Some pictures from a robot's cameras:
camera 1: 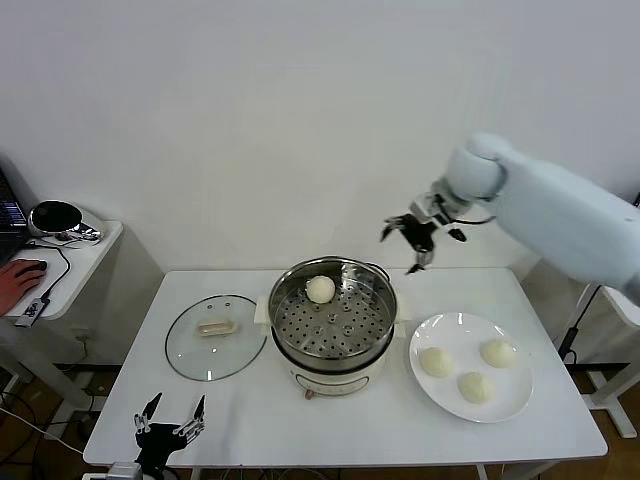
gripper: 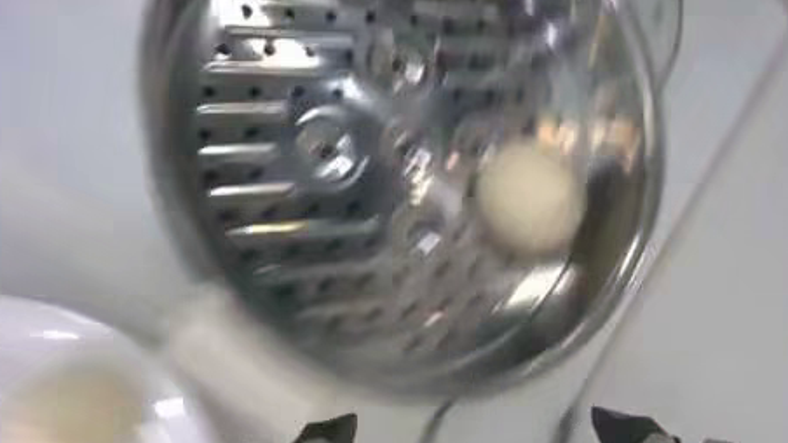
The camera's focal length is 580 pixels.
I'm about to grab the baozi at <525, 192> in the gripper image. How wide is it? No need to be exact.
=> It measures about 6 cm.
